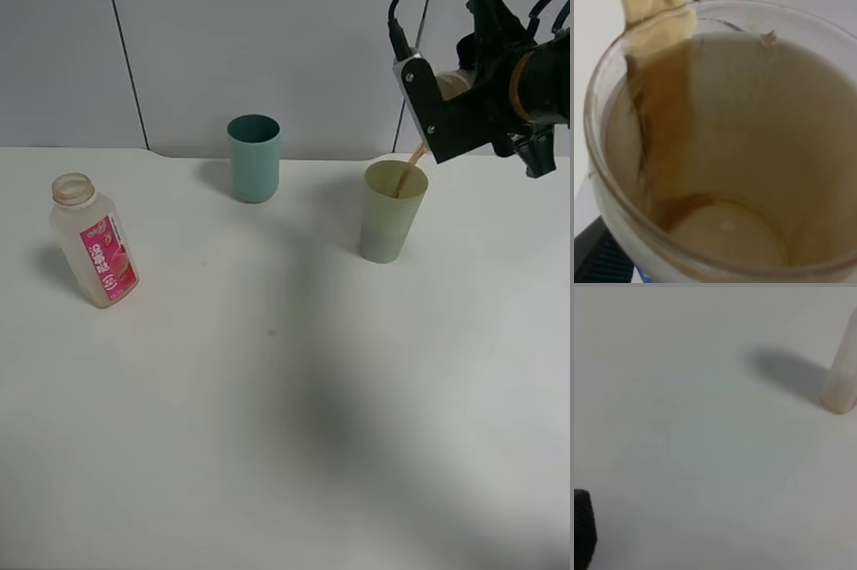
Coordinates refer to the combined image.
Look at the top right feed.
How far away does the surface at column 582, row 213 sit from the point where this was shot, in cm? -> 41.6 cm
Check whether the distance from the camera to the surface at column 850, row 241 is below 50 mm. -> No
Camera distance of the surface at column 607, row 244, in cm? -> 9.7 cm
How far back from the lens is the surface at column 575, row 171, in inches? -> 13.8 in
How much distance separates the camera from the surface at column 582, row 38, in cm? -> 25.4 cm
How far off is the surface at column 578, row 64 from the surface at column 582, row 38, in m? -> 0.021 m
